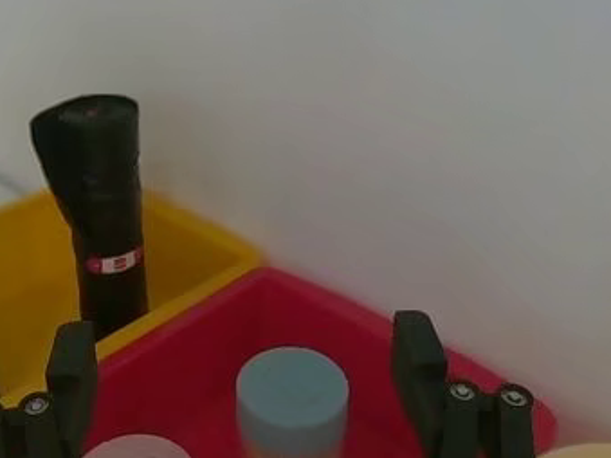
How far back from the lens is the taller roll at (91, 210)? Give it in mm.
I'd estimate 378 mm.
How far back from the lens is the surface at (415, 372)? Give it in mm.
I'd estimate 163 mm.
How far back from the lens is the surface at (465, 13)? Give it in mm.
I'd estimate 302 mm.
How far back from the lens is the surface at (500, 433)? Give it in mm.
I'd estimate 149 mm.
How far back from the lens is the surface at (242, 413)? Give it in mm.
I'd estimate 309 mm.
How far back from the lens is the surface at (139, 330)? Give it in mm.
I'd estimate 364 mm.
For this image, determine the depth of the surface at (119, 370). Give it in mm.
Close to 340 mm.
distance from camera to the surface at (215, 323)? Give it in mm.
390 mm from the camera.
